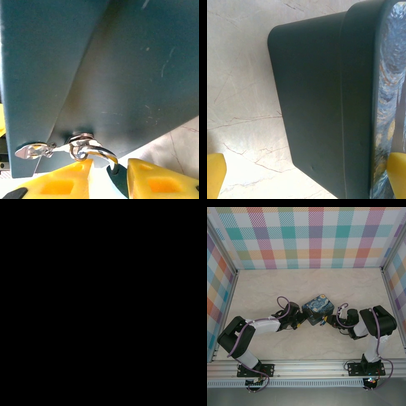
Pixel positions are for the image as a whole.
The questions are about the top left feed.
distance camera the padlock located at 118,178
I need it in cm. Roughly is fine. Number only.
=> 10
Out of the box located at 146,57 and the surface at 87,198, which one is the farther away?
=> surface at 87,198
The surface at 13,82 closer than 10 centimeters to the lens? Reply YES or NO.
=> YES
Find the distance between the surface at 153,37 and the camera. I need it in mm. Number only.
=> 40
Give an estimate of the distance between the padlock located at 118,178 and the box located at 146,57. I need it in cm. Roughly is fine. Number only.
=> 7
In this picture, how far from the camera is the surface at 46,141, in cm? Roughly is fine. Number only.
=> 8
